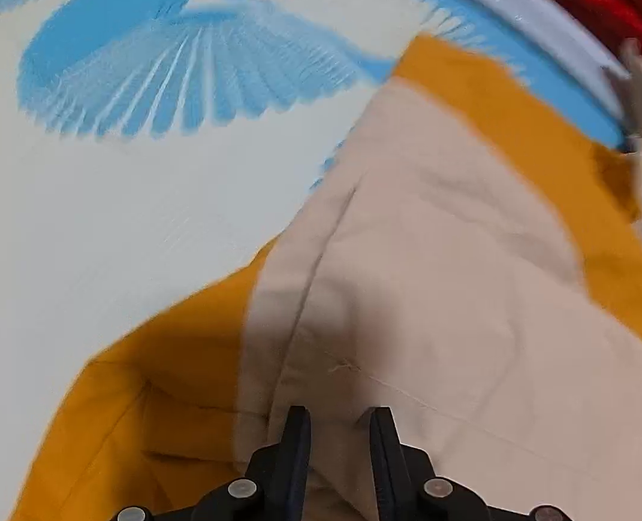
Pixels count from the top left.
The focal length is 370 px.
Query: I'd like the distance from the camera to the spot at pixel (x=378, y=127).
Result: 16.2 cm
Query: I'd like the distance from the camera to the spot at pixel (x=458, y=219).
Result: 14.6 cm
Query: I'd like the distance from the camera to the spot at pixel (x=456, y=432).
Result: 12.5 cm
Query: I'd like the distance from the camera to the spot at pixel (x=401, y=149).
Result: 15.5 cm
